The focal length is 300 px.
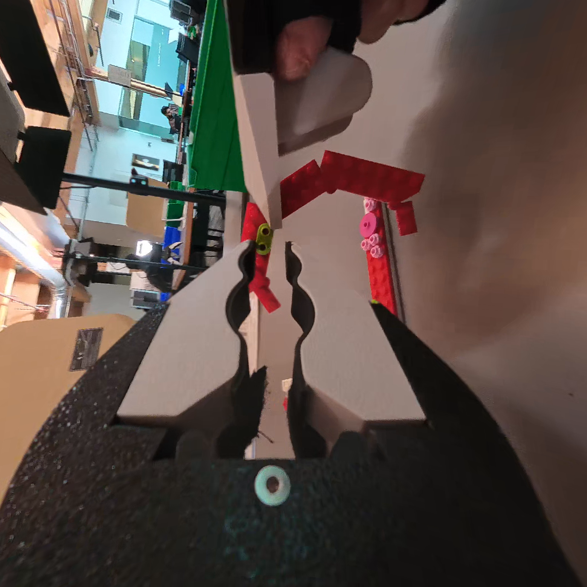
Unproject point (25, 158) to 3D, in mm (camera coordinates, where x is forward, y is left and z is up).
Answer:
(506, 497, 251)

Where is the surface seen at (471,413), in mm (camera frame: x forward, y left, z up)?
(70, -37, -25)

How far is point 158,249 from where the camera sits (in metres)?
3.259

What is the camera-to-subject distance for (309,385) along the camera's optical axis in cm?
7.2

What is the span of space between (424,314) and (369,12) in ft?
0.466

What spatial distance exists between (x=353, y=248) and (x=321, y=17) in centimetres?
14.1

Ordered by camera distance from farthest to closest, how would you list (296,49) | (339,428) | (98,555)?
(296,49)
(339,428)
(98,555)

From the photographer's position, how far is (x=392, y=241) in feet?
0.626

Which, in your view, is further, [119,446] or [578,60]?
[578,60]

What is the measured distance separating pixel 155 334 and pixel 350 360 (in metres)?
0.053

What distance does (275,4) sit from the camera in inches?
4.17

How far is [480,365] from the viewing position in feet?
0.458

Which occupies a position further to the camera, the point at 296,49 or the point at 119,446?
the point at 296,49

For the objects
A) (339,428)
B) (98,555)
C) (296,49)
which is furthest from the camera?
(296,49)

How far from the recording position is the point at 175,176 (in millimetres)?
3757

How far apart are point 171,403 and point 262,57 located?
0.397 ft

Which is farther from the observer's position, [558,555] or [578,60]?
[578,60]

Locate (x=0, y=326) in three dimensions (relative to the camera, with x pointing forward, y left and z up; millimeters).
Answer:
(4336, 4508, -487)

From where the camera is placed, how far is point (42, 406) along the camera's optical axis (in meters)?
0.420

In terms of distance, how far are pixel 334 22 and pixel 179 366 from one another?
137mm

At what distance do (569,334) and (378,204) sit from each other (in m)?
0.116

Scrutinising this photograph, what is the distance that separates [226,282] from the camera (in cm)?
10.2

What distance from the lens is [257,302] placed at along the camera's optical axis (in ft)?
1.335
